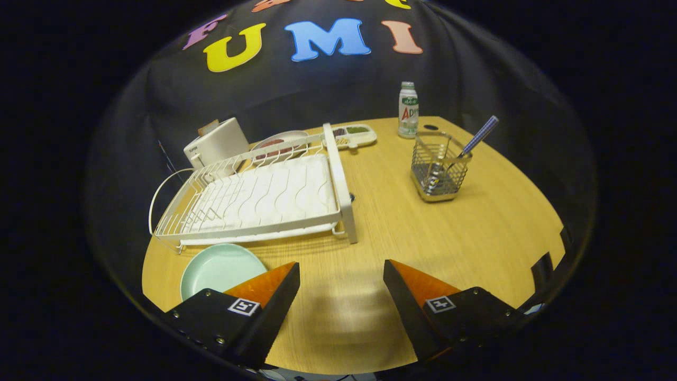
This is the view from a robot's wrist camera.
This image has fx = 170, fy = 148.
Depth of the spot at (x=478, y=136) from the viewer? Approx. 174 millimetres.
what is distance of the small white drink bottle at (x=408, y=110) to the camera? Approx. 385 millimetres.
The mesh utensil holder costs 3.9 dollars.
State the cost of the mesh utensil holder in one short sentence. The mesh utensil holder costs 3.9 dollars.
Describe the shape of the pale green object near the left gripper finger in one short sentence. It is round.
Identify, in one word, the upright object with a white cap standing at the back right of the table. Bottle
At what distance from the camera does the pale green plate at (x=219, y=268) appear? Approx. 204 millimetres.
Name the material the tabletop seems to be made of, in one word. Wood
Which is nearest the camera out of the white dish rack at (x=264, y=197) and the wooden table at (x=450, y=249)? The wooden table.
